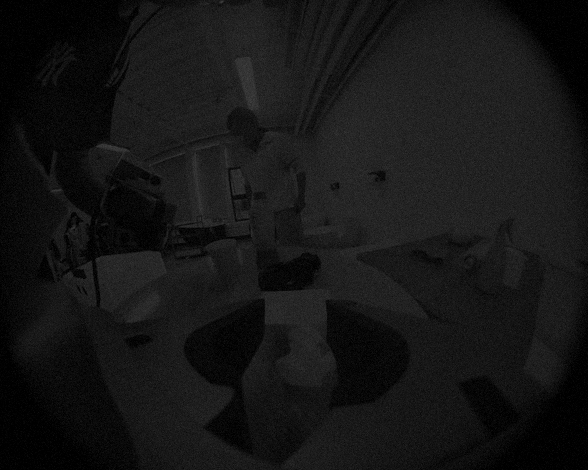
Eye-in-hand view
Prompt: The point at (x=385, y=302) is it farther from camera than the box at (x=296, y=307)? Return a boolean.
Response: True

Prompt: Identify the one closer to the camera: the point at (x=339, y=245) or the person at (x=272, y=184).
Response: The person at (x=272, y=184) is closer to the camera.

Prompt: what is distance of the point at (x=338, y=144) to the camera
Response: I'd estimate 1969 millimetres.

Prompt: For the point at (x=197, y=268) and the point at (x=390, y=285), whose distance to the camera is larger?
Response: Looks like the point at (x=197, y=268).

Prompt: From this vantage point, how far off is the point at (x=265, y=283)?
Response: Depth: 225 millimetres.

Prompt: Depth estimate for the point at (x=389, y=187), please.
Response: It's about 1168 millimetres away.

